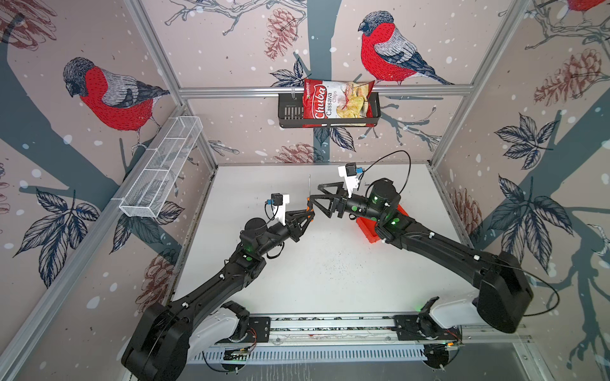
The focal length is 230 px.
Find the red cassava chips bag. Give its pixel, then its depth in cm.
(332, 100), 88.8 cm
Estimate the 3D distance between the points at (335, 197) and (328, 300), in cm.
42.9
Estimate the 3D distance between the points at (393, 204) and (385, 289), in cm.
43.9
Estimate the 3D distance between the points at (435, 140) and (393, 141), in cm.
20.9
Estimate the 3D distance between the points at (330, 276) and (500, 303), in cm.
54.3
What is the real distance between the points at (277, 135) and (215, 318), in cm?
81.1
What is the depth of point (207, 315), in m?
0.484
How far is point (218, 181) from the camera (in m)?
1.193
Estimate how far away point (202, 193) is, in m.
1.180
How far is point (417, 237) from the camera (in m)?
0.544
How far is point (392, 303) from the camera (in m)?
0.801
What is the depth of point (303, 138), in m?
1.156
